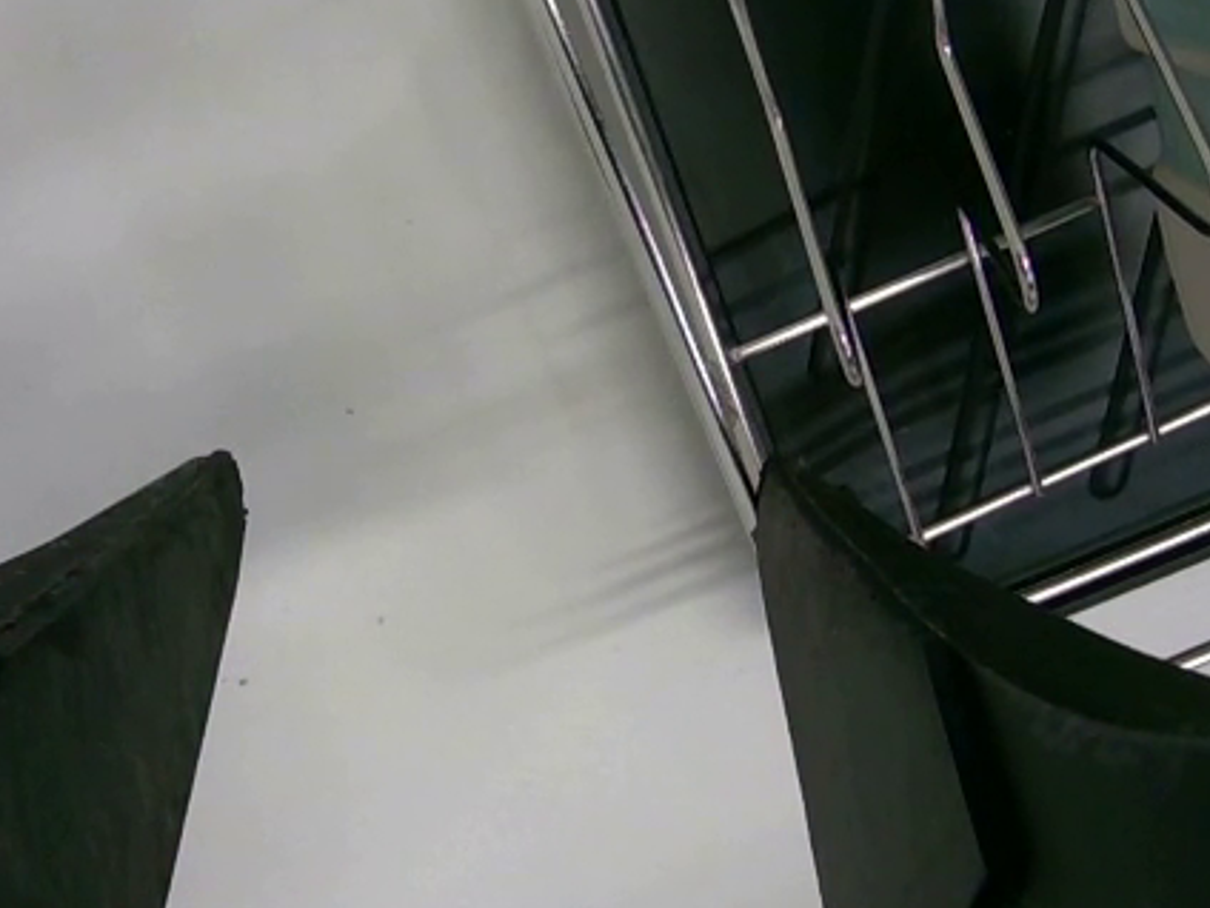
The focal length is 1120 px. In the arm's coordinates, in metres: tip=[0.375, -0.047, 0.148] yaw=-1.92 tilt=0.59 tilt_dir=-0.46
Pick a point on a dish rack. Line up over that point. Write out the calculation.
Dish rack: at (868, 89)
Where the gripper would land: (475, 267)
Offset right in the picture ~ 0.090 m
Offset up in the picture ~ 0.045 m
Picture right, in the arm's axes = (cos(yaw), sin(yaw)) = (cos(-1.92), sin(-1.92)) = (-0.342, -0.940)
Picture up, in the arm's axes = (-sin(yaw), cos(yaw)) = (0.940, -0.342)
Move = offset right * picture right + offset up * picture up = 0.090 * (-0.342, -0.940) + 0.045 * (0.940, -0.342) = (0.012, -0.100) m
New position = tip + move = (0.375, -0.047) + (0.012, -0.100) = (0.387, -0.147) m
Distance to move = sqrt(0.012**2 + (-0.100)**2) = 0.101 m
Lined up already (within 0.02 m)? 0.101 >= 0.02, so no
